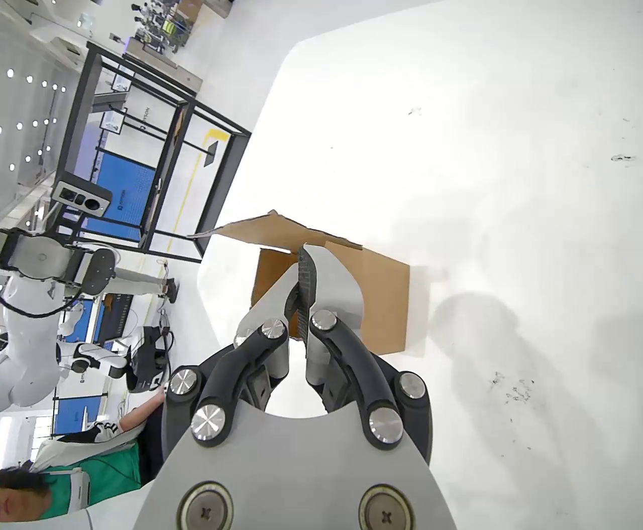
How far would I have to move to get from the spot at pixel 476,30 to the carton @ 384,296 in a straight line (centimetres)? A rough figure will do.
27 centimetres
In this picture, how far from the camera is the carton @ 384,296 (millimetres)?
187 millimetres
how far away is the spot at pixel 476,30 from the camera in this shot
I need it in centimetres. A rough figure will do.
21 centimetres
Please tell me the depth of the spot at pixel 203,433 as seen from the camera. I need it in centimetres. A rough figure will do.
5 centimetres
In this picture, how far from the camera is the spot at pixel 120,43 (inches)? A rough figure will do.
140 inches
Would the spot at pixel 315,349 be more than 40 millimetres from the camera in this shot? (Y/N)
Y
